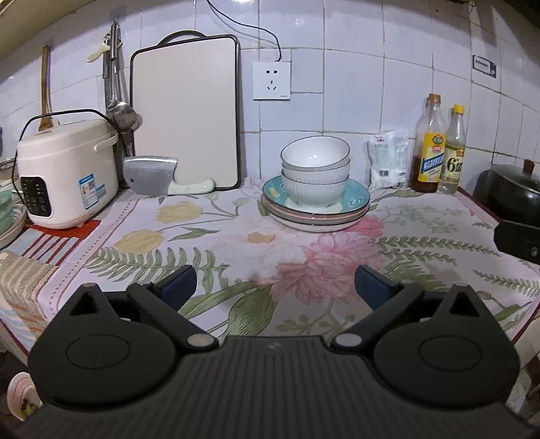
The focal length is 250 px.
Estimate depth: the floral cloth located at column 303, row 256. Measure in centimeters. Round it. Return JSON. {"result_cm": 36}
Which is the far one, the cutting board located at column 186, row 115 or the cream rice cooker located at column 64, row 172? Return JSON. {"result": "cutting board"}
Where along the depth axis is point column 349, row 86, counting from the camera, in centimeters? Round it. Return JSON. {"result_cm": 53}
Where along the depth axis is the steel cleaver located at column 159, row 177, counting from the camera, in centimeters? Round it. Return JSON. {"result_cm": 56}
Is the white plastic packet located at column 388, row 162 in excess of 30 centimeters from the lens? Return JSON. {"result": true}
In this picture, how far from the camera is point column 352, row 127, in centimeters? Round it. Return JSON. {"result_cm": 58}
